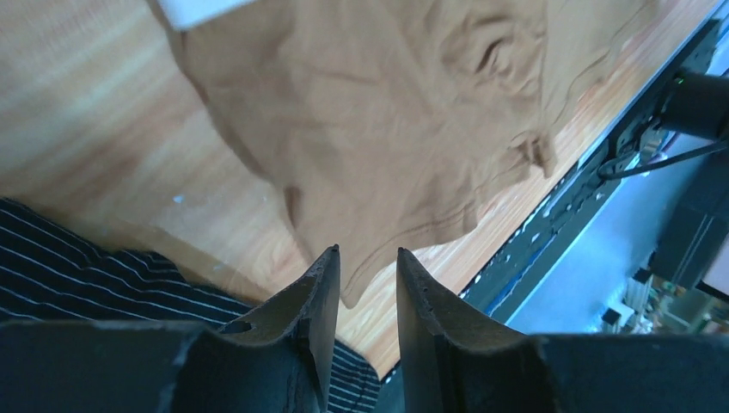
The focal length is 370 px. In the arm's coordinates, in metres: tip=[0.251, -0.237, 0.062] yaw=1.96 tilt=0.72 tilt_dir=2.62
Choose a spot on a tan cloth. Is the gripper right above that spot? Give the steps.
Tan cloth: at (390, 103)
Where the gripper would land: (306, 202)
Error right in the picture ≈ 0.050 m
Error up in the picture ≈ 0.045 m
Picture right, in the arm's axes = (cos(yaw), sin(yaw)) = (cos(1.96), sin(1.96)) = (-0.379, 0.925)
Picture up, in the arm's axes = (-sin(yaw), cos(yaw)) = (-0.925, -0.379)
Move = error right · picture right + error up · picture up = 0.050 · (-0.379, 0.925) + 0.045 · (-0.925, -0.379) = (-0.061, 0.029) m
New position = tip + move = (0.251, -0.237) + (-0.061, 0.029) = (0.190, -0.208) m
Distance to move = √((-0.061)² + 0.029²) = 0.068 m
Lined up (within 0.02 m)? 0.068 ≥ 0.02, so no
